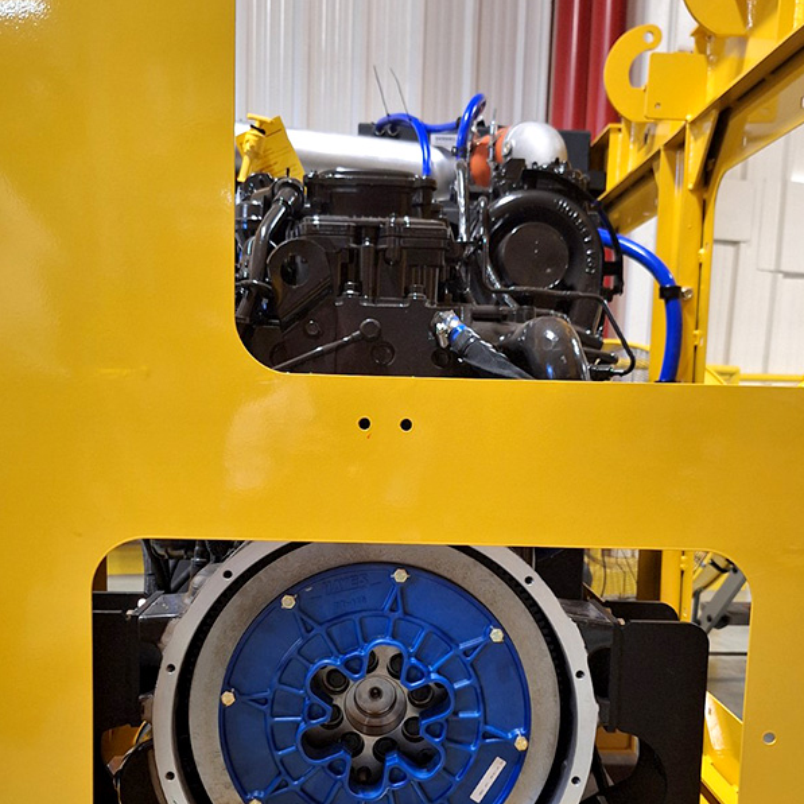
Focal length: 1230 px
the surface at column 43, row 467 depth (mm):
1139
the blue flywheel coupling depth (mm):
1307
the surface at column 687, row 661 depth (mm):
1253
